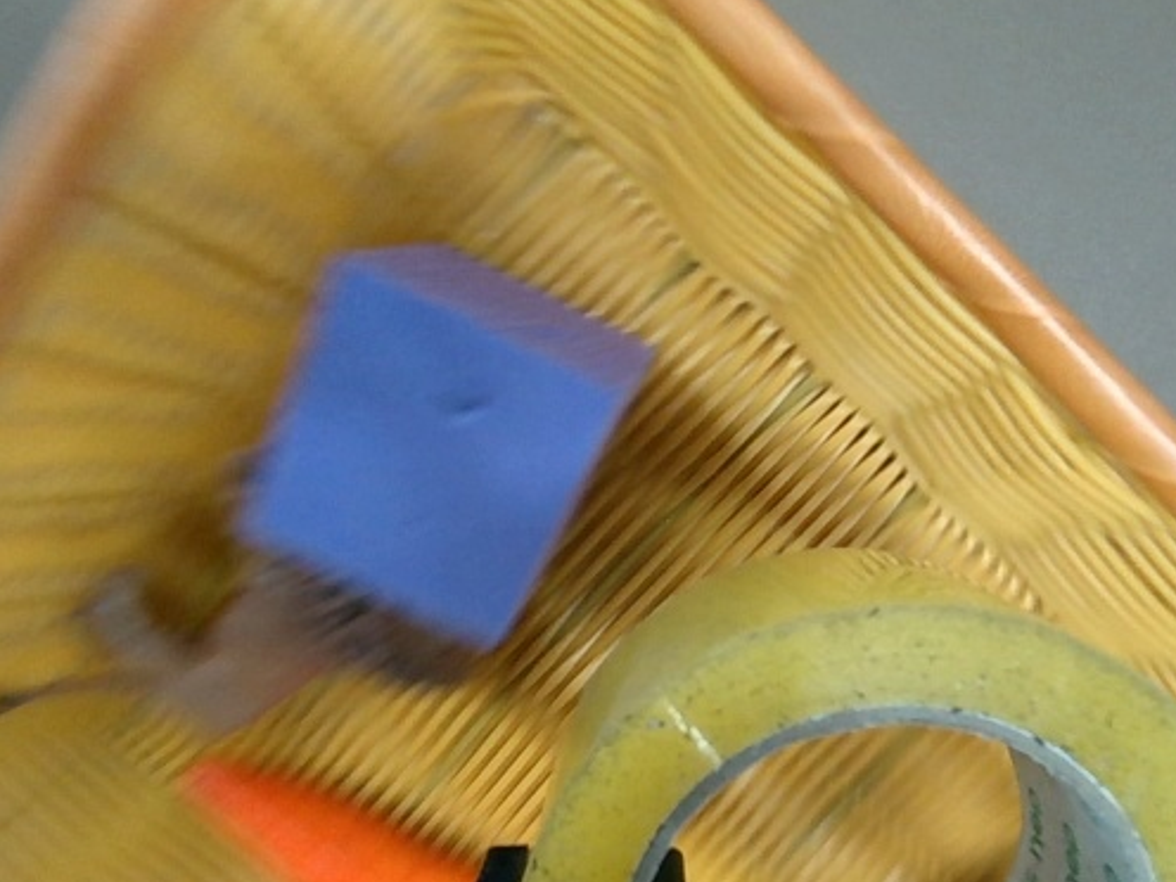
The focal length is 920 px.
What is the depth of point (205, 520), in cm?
25.5
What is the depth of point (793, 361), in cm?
23.1
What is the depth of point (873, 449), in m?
0.236
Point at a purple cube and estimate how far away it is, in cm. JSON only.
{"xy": [454, 408], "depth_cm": 17.9}
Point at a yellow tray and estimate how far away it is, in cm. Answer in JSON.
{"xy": [868, 380], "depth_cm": 21.4}
